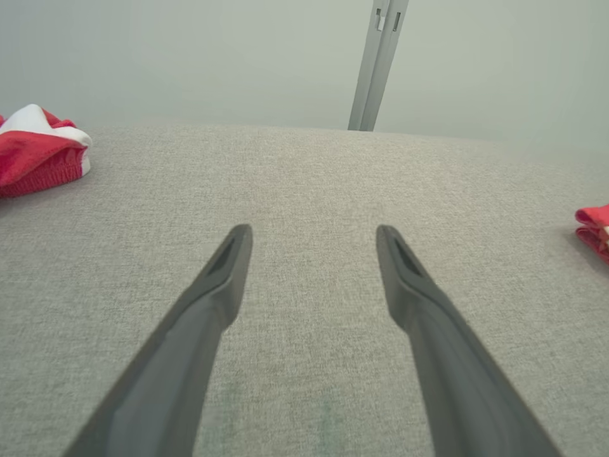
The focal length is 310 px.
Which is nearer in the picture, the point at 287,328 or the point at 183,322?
the point at 183,322

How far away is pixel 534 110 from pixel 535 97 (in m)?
0.034

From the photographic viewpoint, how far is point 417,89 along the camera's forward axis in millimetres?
657

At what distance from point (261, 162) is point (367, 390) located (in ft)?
0.715

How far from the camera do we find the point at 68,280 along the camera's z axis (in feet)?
0.580

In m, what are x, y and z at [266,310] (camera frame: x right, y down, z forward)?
(-0.022, 0.048, 0.181)

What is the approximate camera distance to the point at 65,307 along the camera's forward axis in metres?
0.165

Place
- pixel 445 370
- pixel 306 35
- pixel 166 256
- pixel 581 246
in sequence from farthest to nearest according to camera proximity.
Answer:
pixel 306 35, pixel 581 246, pixel 166 256, pixel 445 370

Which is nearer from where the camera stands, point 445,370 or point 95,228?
point 445,370

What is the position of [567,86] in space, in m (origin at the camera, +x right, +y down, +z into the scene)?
(0.615, -0.331, 0.689)

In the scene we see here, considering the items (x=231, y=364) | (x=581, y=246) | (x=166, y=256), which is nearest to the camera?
(x=231, y=364)

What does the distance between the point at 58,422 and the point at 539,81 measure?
93.9 cm

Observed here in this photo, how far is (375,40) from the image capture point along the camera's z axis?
0.556 metres

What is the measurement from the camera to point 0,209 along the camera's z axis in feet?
0.694

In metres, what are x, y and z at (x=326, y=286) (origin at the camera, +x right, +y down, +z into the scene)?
(0.014, 0.037, 0.199)

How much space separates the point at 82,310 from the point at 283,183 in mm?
174

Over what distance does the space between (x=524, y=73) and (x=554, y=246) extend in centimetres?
60.1

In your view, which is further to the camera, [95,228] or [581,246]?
[581,246]

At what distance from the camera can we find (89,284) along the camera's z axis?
177 mm

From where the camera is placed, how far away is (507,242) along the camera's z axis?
0.843 feet

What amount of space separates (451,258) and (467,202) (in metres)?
0.091

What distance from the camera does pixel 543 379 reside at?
6.88 inches

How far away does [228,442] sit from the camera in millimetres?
135
